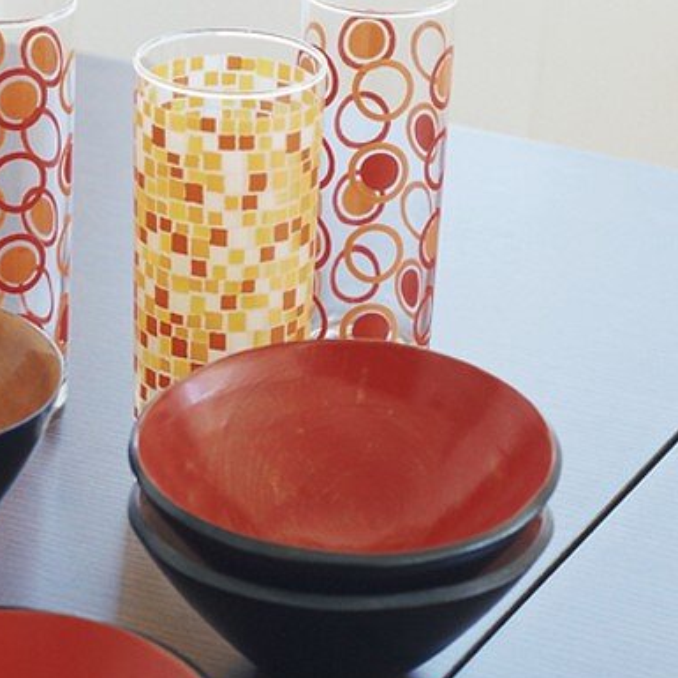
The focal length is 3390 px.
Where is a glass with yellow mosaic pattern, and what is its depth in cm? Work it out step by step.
Location: (221, 198)
Edge pixels: (201, 363), (240, 30)
Size in the image = √((240 − 201)² + (363 − 30)²) = 335 px
True size ≈ 10.5 cm
Distance from the camera = focal length × true size / size in the image = 3390 × 10.5 / 335 = 106.3 cm
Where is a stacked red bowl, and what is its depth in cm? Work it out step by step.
Location: (342, 502)
Edge pixels: (131, 502), (548, 499)
Size in the image = √((548 − 131)² + (502 − 499)²) = 417 px
True size ≈ 12.4 cm
Distance from the camera = focal length × true size / size in the image = 3390 × 12.4 / 417 = 100.8 cm
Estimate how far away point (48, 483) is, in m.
1.086
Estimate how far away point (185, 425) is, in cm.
100.9
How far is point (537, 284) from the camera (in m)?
1.250
